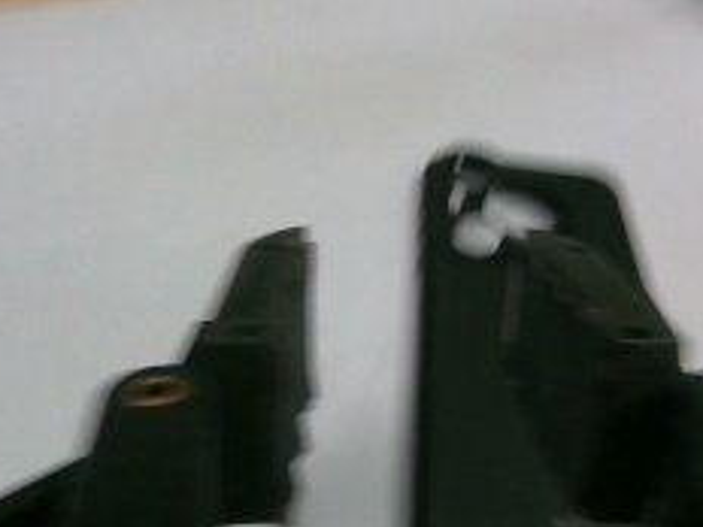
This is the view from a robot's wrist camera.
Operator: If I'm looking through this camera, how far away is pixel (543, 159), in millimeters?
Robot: 274 mm
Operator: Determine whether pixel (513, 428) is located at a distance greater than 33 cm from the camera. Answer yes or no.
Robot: No
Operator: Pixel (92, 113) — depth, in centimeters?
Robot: 27.4 cm
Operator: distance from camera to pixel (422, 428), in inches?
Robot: 6.8 in
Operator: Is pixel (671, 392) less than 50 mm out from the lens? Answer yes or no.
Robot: No
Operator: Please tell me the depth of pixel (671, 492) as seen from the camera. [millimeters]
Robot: 72 mm
